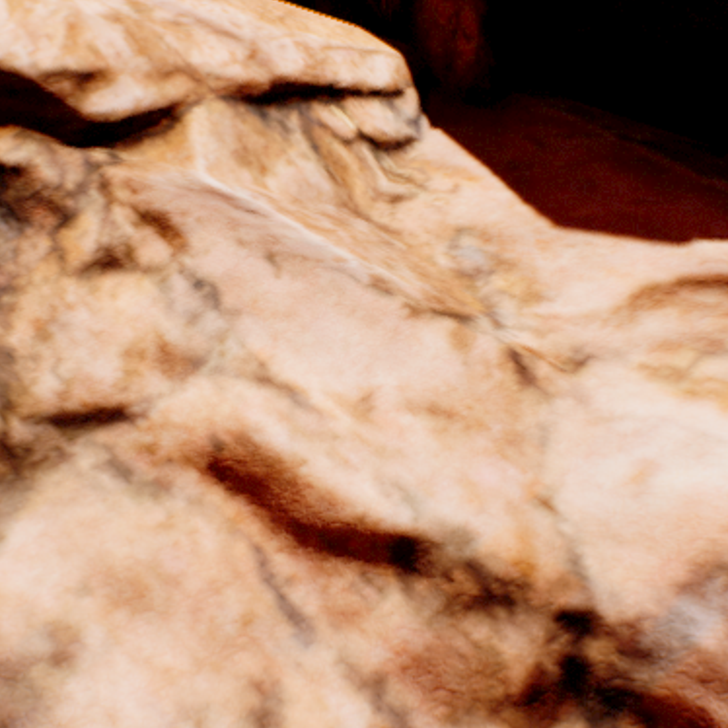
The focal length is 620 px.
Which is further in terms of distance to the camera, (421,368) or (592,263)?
(592,263)

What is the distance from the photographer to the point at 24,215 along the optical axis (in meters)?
5.53

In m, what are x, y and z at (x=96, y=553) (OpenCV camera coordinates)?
(-1.73, 1.22, 4.10)

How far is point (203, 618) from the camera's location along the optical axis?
3.91 metres

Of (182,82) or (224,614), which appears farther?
(182,82)

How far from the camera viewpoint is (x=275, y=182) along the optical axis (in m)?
6.47

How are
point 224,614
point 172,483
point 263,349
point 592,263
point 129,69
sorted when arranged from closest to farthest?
point 224,614, point 172,483, point 263,349, point 592,263, point 129,69

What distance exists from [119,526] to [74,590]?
46cm

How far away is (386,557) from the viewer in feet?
13.3

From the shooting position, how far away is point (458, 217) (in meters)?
6.20

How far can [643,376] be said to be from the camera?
14.2ft

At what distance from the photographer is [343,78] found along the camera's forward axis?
7.36 metres

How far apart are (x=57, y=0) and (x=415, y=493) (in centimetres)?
635

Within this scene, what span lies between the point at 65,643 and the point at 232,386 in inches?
76.3

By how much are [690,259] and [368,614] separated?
3491 mm

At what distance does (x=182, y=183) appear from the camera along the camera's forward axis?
5799 mm

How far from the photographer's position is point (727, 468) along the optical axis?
3.77 meters

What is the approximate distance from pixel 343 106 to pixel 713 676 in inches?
251

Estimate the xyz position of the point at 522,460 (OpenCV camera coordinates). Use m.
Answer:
(1.07, 0.64, 4.28)

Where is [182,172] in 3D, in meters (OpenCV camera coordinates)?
(-1.82, -1.93, 6.10)

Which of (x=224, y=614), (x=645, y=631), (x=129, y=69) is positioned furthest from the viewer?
(x=129, y=69)

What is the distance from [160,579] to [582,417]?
301 cm

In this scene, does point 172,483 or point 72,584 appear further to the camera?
point 172,483
